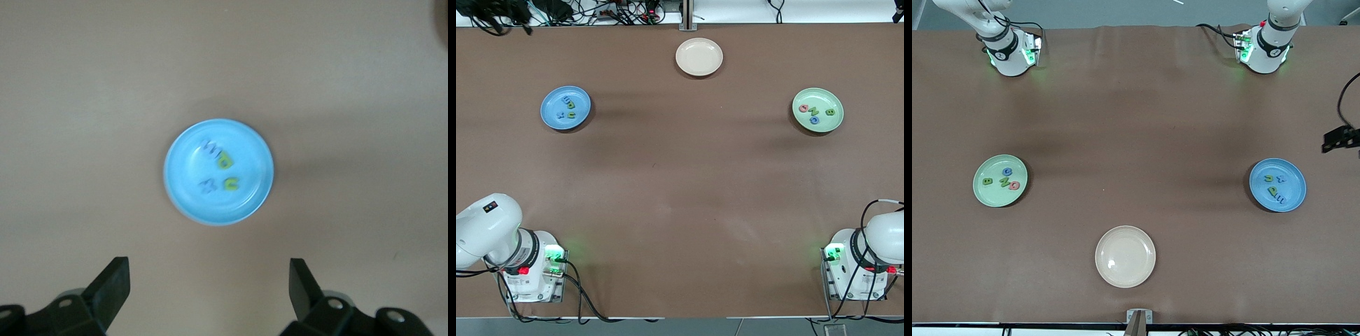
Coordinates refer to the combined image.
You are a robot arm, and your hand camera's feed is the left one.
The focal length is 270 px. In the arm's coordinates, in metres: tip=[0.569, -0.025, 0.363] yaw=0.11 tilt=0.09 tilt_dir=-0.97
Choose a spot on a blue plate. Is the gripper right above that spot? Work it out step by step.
Blue plate: at (185, 168)
Where the gripper would land: (213, 172)
Error right in the picture: about -0.052 m
Error up in the picture: about 0.011 m
Picture right, in the arm's axes = (cos(yaw), sin(yaw)) = (cos(0.11), sin(0.11)) = (0.994, 0.110)
Picture up, in the arm's axes = (-sin(yaw), cos(yaw)) = (-0.110, 0.994)
Move = error right * picture right + error up * picture up = -0.052 * (0.994, 0.110) + 0.011 * (-0.110, 0.994) = (-0.053, 0.005) m
Goal = tip + move = (0.569, -0.025) + (-0.053, 0.005) = (0.516, -0.020) m
Length of the move = sqrt((-0.053)^2 + 0.005^2) = 0.053 m
Lined up (within 0.02 m)? 0.053 >= 0.02, so no
